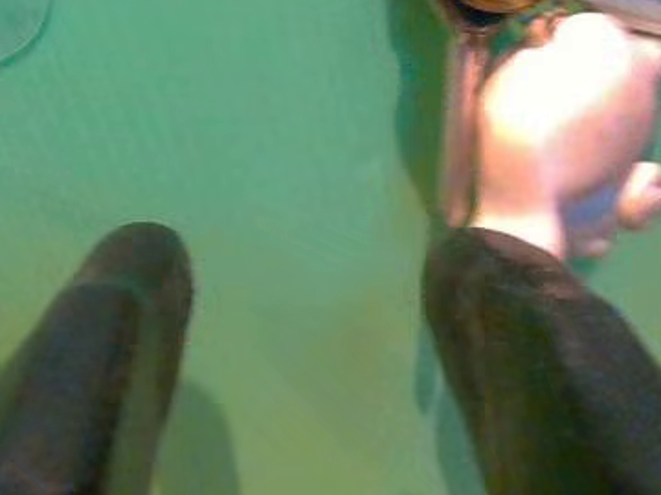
Question: How far off is pixel (593,120) from whoever took this picture?
A) 3.2 centimetres
B) 1.6 centimetres
C) 12.4 centimetres
D) 6.3 centimetres
Answer: C)

Question: As seen in the photo, which lies farther from the camera: pixel (568,426) or pixel (406,400)?
A) pixel (568,426)
B) pixel (406,400)
Answer: B)

Question: In this image, which is closer: pixel (107,431) or pixel (393,385)?
A) pixel (393,385)
B) pixel (107,431)
Answer: B)

Question: What distance separates pixel (371,411) from the camera?
A) 16.5 centimetres
B) 10.3 centimetres
C) 26.3 centimetres
Answer: A)

Question: Depth to pixel (401,457), please.
A) 17.6 centimetres
B) 12.0 centimetres
Answer: A)

Question: Find the distance between pixel (107,431) and pixel (593,120).
A) 9.3 centimetres
B) 2.2 centimetres
C) 4.6 centimetres
D) 19.1 centimetres
Answer: A)

